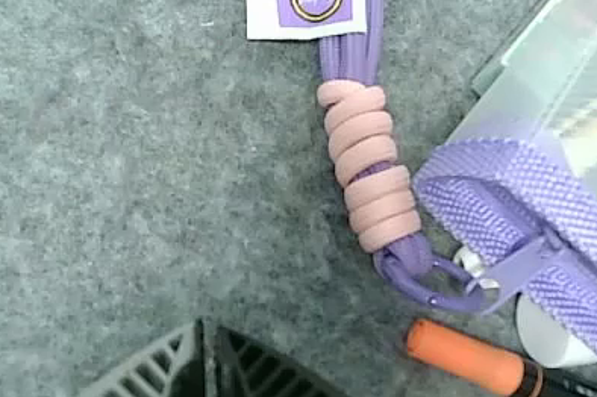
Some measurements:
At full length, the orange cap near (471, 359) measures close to 0.03 m.
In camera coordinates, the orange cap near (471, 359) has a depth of 0.16 m.
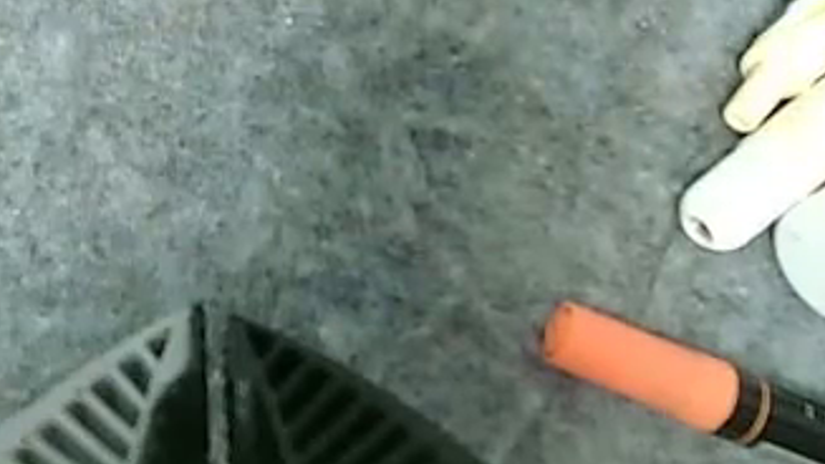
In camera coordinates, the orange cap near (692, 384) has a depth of 0.16 m.
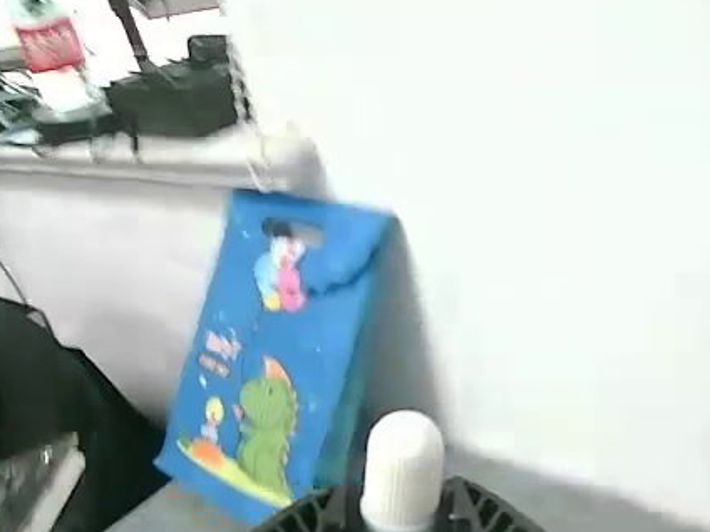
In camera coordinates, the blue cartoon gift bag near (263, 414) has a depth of 0.63 m.
